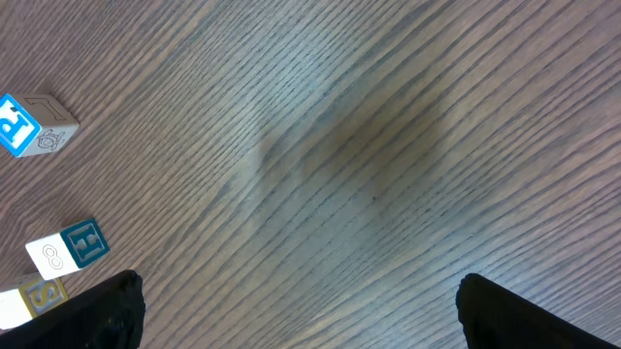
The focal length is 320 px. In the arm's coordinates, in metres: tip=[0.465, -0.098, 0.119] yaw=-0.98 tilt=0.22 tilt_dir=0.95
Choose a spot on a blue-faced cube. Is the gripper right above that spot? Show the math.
Blue-faced cube: at (40, 125)
Going straight down, the gripper lands at: (323, 184)
Error right in the image ≈ -0.184 m
Error up in the image ≈ 0.040 m
Image right, in the arm's axes = (cos(yaw), sin(yaw)) = (cos(-0.98), sin(-0.98)) = (0.557, -0.830)
Image up, in the arm's axes = (-sin(yaw), cos(yaw)) = (0.830, 0.557)
Move = error right · image right + error up · image up = -0.184 · (0.557, -0.830) + 0.040 · (0.830, 0.557) = (-0.069, 0.175) m
New position = tip + move = (0.465, -0.098) + (-0.069, 0.175) = (0.396, 0.077) m
Distance to move = √((-0.069)² + 0.175²) = 0.188 m
Lined up (within 0.02 m)? 0.188 ≥ 0.02, so no
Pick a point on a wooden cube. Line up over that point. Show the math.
Wooden cube: at (31, 295)
Going straight down, the gripper lands at: (323, 184)
Error right in the image ≈ -0.220 m
Error up in the image ≈ -0.090 m
Image right, in the arm's axes = (cos(yaw), sin(yaw)) = (cos(-0.98), sin(-0.98)) = (0.557, -0.830)
Image up, in the arm's axes = (-sin(yaw), cos(yaw)) = (0.830, 0.557)
Move = error right · image right + error up · image up = -0.220 · (0.557, -0.830) + (-0.090) · (0.830, 0.557) = (-0.197, 0.132) m
New position = tip + move = (0.465, -0.098) + (-0.197, 0.132) = (0.268, 0.034) m
Distance to move = √((-0.197)² + 0.132²) = 0.237 m
Lined up before the move (within 0.02 m)? 0.237 ≥ 0.02, so no
